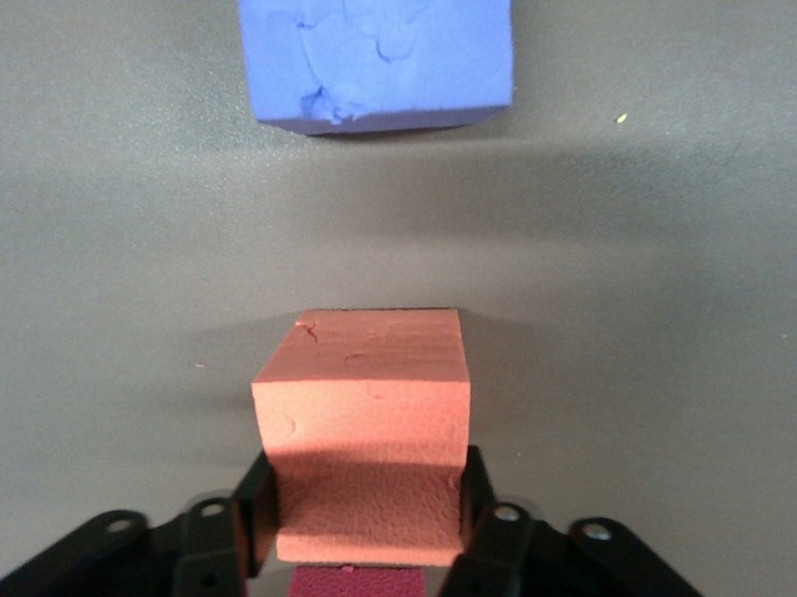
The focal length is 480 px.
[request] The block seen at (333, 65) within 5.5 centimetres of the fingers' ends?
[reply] no
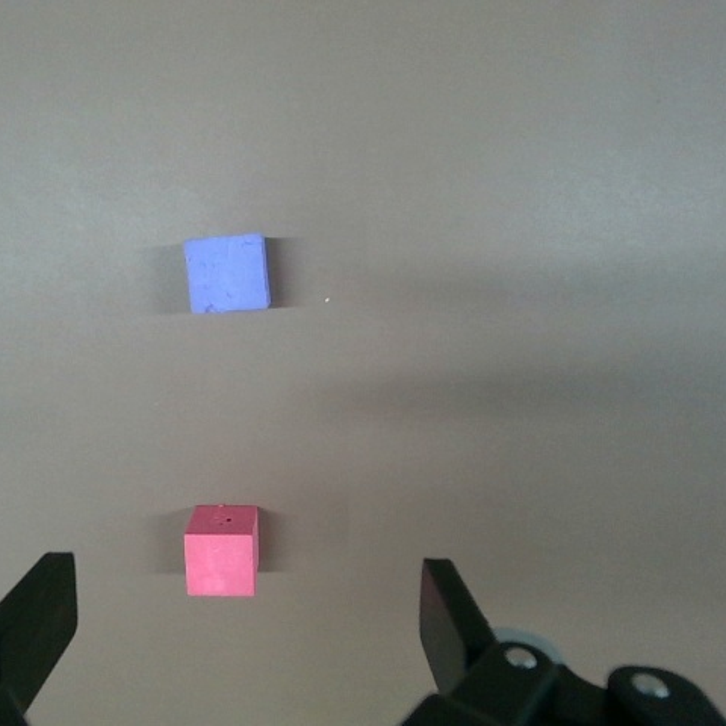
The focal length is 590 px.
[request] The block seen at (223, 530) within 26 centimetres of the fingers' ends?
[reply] no
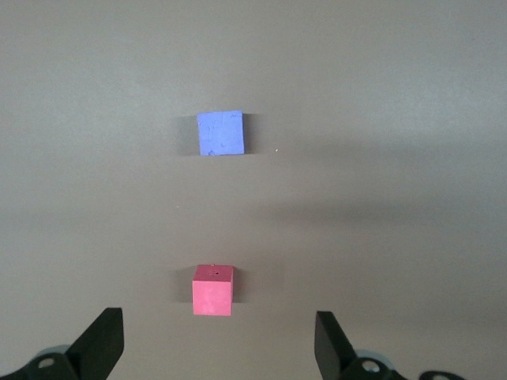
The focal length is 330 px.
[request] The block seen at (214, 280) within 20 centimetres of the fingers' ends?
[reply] no
